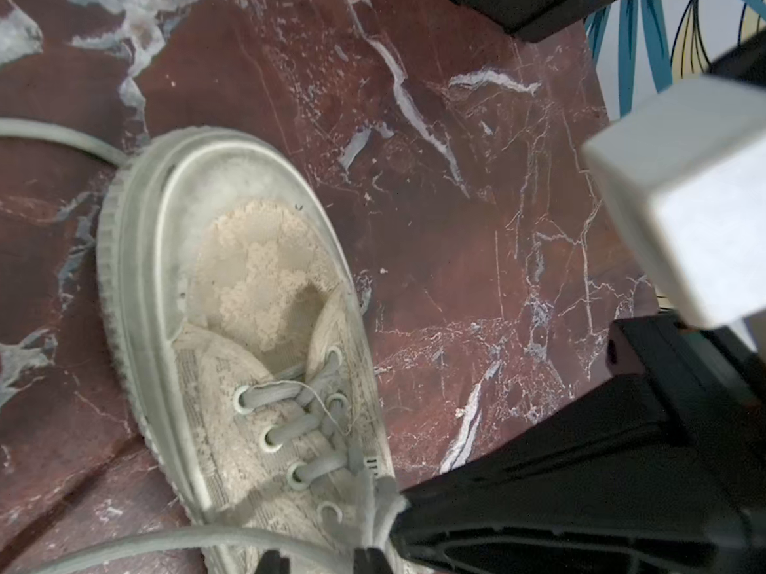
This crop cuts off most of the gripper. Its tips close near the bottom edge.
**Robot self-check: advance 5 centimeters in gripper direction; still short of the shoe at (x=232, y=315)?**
yes

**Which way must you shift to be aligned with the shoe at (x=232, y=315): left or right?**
Left, I think.

